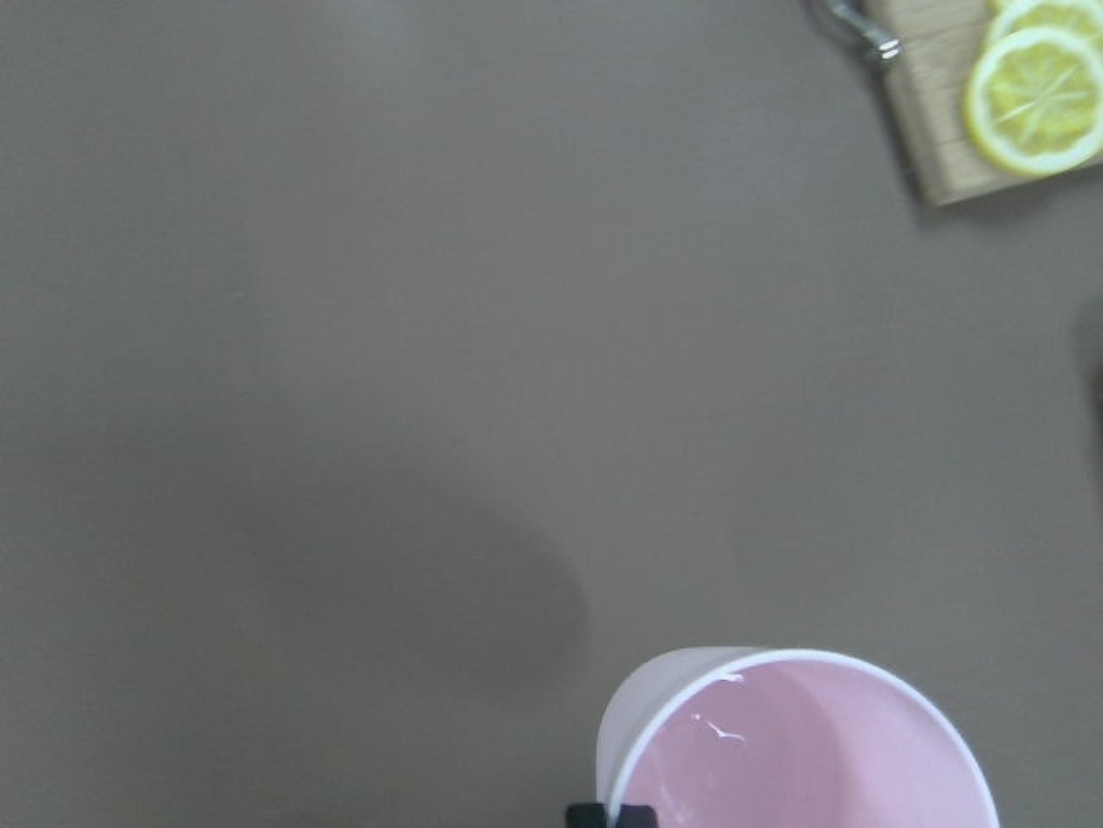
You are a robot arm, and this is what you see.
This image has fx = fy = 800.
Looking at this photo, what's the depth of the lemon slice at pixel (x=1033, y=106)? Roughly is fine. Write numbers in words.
Thirty-one centimetres.
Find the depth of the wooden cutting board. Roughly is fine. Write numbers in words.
Thirty-two centimetres.
